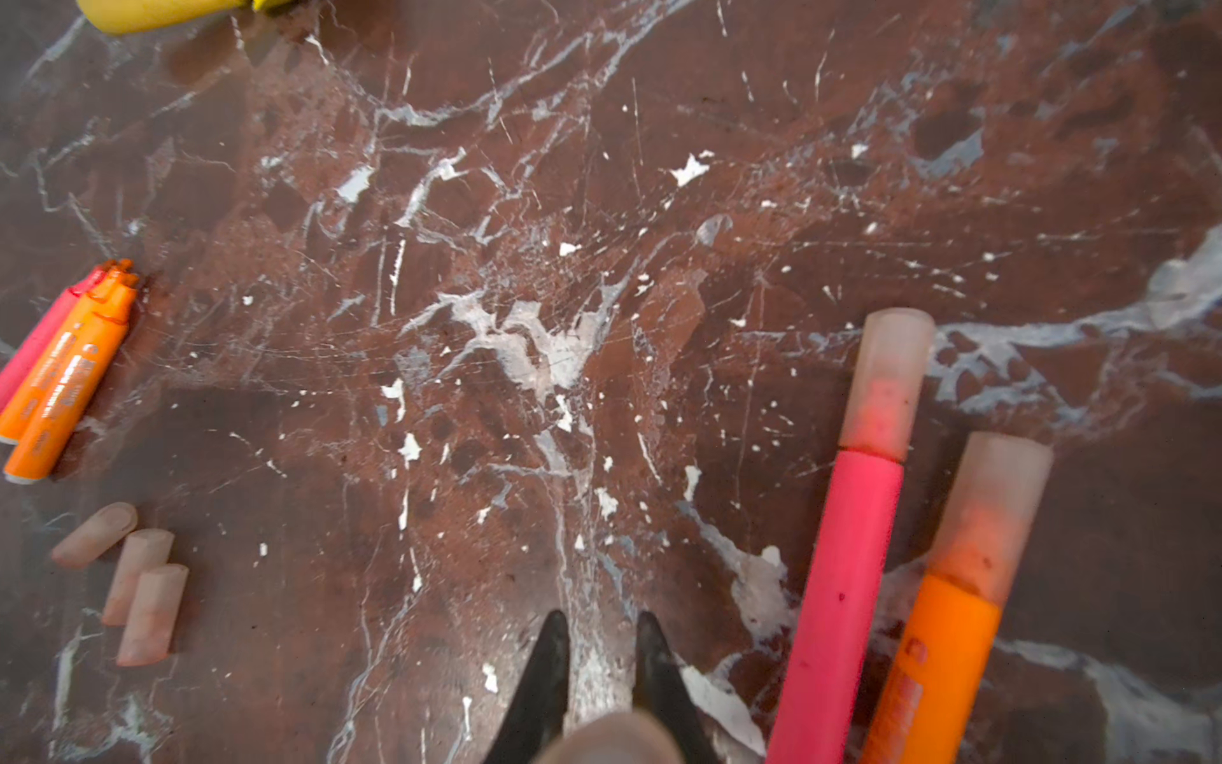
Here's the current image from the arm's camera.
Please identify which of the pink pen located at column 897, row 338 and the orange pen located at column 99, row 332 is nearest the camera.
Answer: the pink pen
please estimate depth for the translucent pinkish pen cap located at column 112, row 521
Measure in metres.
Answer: 0.208 m
